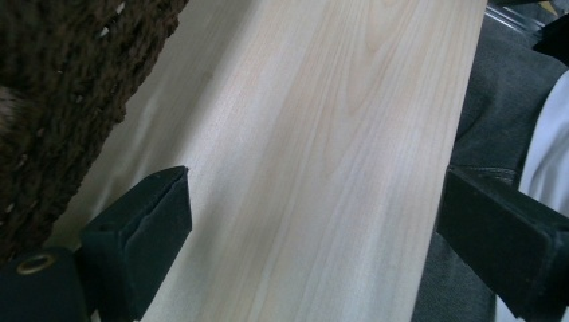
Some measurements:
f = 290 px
Could you tell me how far apart the spot at pixel [405, 35] and the spot at pixel [254, 239] really are? Tell me briefly.
=> 6.2 inches
Work out how far the basket wall near [61, 101] is from the camera's viewpoint. Answer in a sentence.
=> It's 4.0 inches away.
What's the depth to the spot at pixel [254, 239]? Answer in a sentence.
=> It's about 5.7 inches away.
How far off is the spot at pixel [39, 148] from whoever took this picture? Tell me briefly.
=> Roughly 3.9 inches from the viewpoint.
